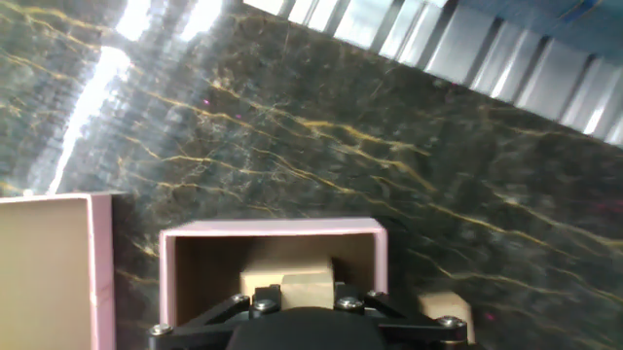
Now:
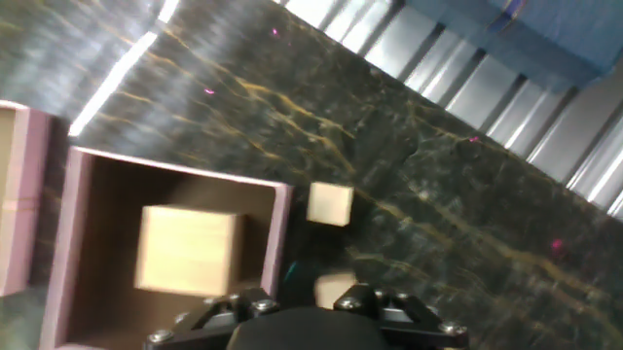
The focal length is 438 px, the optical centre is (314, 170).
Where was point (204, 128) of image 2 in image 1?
[273, 176]
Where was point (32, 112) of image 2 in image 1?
[94, 197]
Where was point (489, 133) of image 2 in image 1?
[564, 122]
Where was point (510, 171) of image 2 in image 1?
[596, 158]
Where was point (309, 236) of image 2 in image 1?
[398, 265]
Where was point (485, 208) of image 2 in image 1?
[578, 201]
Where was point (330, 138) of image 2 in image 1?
[404, 160]
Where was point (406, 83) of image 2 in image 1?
[473, 86]
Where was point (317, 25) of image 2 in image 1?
[369, 46]
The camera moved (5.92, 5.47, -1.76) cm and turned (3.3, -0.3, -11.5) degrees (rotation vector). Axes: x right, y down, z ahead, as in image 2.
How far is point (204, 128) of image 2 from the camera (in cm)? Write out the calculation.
Match in image 1: (273, 176)
Lens distortion: small
Corrected for the turn = (273, 176) rotated by (-3.3, 0.3, 11.5) degrees = (272, 193)
Shift in x = 272 - 204 = 68 px
Pixels from centre = 272 - 314 = -42 px
Depth = (focal length * move right - pixels from centre * move ahead) / shift = (438 * 5.92 - (-42) * (-1.76)) / 68 = (2592.96 - 73.92) / 68 = 2519.04 / 68 = 37.0 cm
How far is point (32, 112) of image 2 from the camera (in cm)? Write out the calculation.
Match in image 1: (94, 197)
Lens distortion: small
Corrected for the turn = (94, 197) rotated by (-3.3, 0.3, 11.5) degrees = (93, 178)
Shift in y = 178 - 112 = 66 px
Pixels from centre = 178 - 170 = 8 px
Depth = (focal length * move down - pixels from centre * move ahead) / shift = (438 * 5.47 - 8 * (-1.76)) / 66 = (2395.86 - (-14.08)) / 66 = 2409.94 / 66 = 36.5 cm
